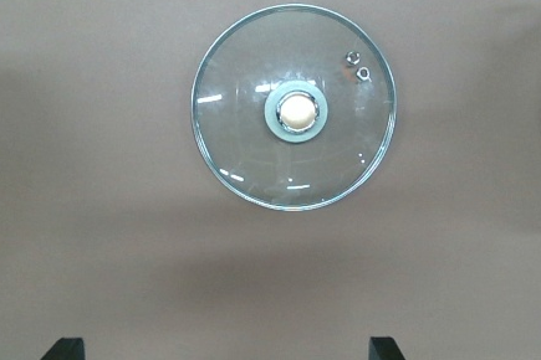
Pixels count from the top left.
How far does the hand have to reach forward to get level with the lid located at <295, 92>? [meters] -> approximately 0.362 m
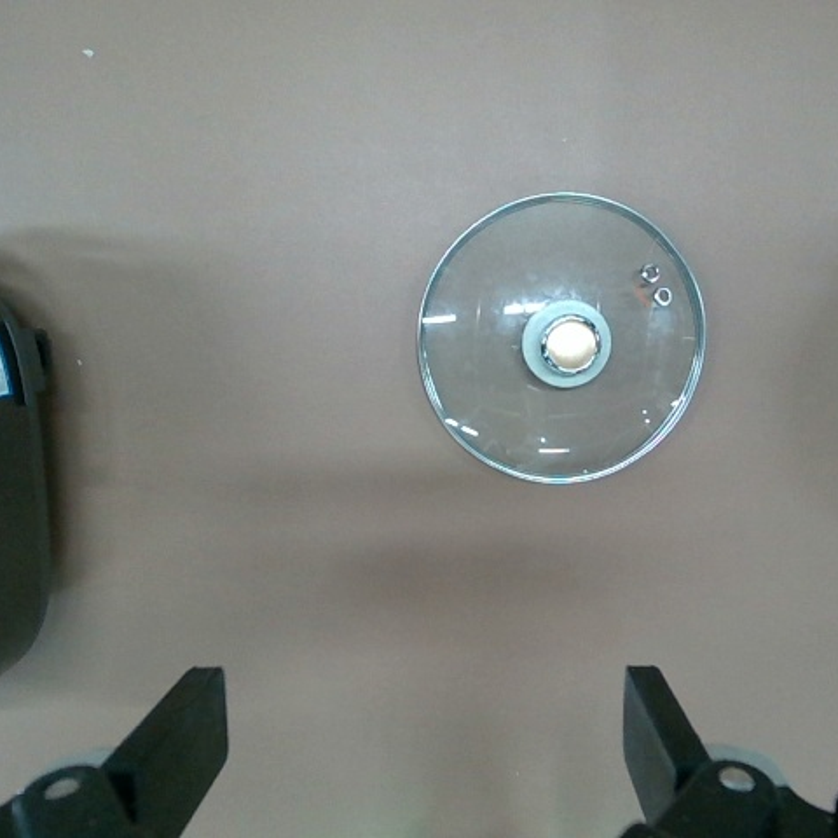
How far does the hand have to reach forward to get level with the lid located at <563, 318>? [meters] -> approximately 0.361 m
